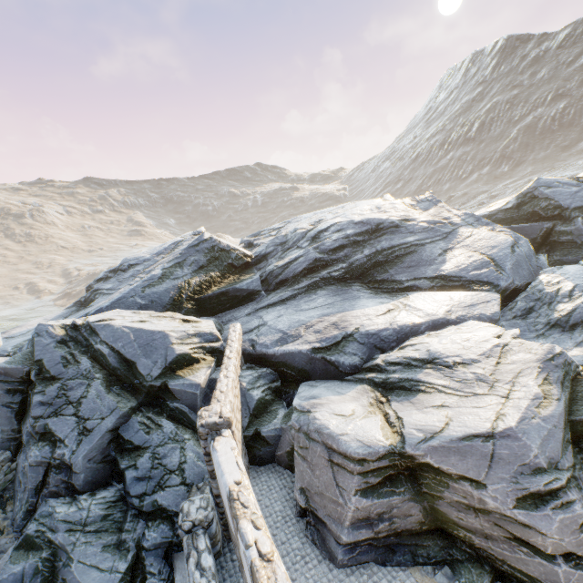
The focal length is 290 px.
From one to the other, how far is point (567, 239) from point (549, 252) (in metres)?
1.06

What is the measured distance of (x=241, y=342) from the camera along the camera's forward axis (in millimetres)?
11523

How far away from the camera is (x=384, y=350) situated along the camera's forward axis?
9539 millimetres

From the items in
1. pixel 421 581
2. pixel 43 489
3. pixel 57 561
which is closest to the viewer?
pixel 421 581

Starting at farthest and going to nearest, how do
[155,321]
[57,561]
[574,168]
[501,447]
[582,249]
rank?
[574,168]
[582,249]
[155,321]
[57,561]
[501,447]

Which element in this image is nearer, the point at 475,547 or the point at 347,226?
the point at 475,547

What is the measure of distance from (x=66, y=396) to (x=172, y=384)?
2.81 meters

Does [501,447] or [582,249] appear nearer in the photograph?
[501,447]

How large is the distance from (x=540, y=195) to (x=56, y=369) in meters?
24.7

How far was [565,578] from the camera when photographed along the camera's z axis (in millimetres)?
4691

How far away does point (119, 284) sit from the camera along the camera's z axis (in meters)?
15.3

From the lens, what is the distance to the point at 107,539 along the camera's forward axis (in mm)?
6621

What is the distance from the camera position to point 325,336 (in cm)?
1008

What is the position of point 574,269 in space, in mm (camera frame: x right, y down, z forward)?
(12220, -964, 12594)

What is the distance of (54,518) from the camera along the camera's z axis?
659 centimetres

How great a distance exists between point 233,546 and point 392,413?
4.68 metres

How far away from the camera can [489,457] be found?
5219 mm

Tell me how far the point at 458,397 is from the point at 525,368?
159 centimetres

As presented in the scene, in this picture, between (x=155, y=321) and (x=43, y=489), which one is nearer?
(x=43, y=489)

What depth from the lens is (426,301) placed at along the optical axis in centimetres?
1128

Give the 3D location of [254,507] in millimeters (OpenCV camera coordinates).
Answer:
(-568, 3328, 4484)

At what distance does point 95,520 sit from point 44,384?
13.1 ft

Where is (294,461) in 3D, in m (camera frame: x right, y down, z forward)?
(0.08, 4.37, 7.50)
